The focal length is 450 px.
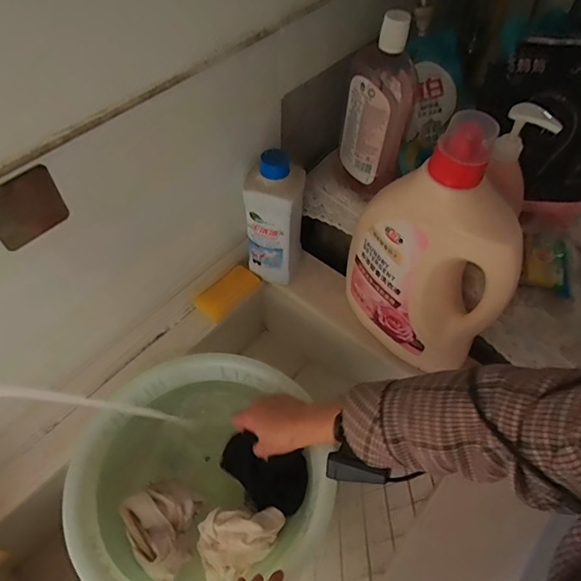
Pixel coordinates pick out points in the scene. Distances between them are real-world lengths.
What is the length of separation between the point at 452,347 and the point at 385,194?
0.734 feet

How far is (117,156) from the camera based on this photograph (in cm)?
62.2

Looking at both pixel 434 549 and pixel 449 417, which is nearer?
pixel 449 417

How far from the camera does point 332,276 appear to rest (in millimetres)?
737

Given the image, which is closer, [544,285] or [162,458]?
[544,285]

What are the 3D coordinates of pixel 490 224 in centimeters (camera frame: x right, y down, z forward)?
(20.3, -6.7, 45.8)

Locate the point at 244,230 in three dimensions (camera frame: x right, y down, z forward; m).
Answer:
(-0.070, -0.091, 0.680)

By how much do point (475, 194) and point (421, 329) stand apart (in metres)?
0.199

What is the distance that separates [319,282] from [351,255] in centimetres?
10.2

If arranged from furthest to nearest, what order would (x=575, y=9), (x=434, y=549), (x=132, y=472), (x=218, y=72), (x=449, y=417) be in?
1. (x=575, y=9)
2. (x=132, y=472)
3. (x=218, y=72)
4. (x=434, y=549)
5. (x=449, y=417)

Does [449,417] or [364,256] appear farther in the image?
[364,256]

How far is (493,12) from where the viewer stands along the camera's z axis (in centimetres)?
77.7

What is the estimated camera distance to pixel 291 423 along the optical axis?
1.692ft

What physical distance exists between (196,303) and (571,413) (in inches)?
20.68

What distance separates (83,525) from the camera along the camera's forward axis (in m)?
0.520

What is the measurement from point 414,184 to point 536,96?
220 mm

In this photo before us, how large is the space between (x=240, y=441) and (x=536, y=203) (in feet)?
1.690

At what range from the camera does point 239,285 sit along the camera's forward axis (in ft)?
2.366

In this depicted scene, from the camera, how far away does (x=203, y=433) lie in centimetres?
67.9

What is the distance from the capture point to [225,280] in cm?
71.2

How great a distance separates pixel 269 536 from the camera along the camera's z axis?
1.857 ft

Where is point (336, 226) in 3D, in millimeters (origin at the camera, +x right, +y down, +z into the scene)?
(73, -103, 723)

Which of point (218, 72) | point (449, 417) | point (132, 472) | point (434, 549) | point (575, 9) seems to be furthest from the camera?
point (575, 9)
